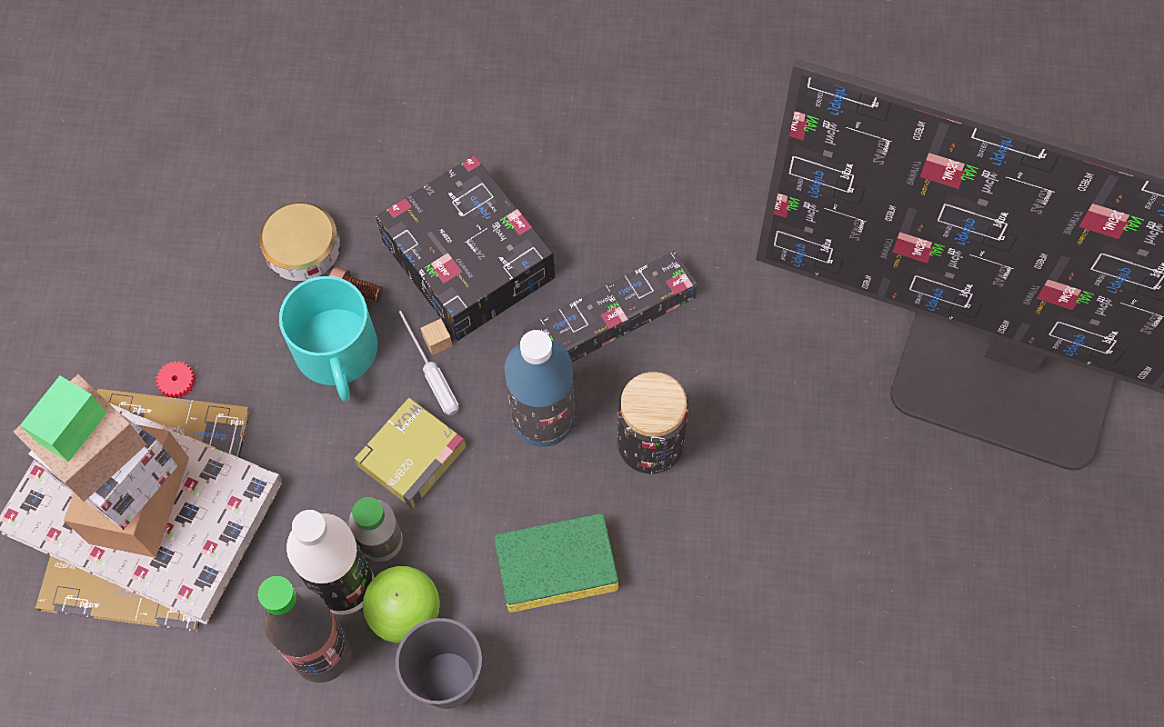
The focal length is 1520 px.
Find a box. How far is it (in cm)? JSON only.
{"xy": [466, 247], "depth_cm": 163.7}
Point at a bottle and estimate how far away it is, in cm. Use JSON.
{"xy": [329, 560], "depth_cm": 140.3}
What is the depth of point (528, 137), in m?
1.76
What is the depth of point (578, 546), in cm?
152.9
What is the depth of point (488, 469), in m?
1.60
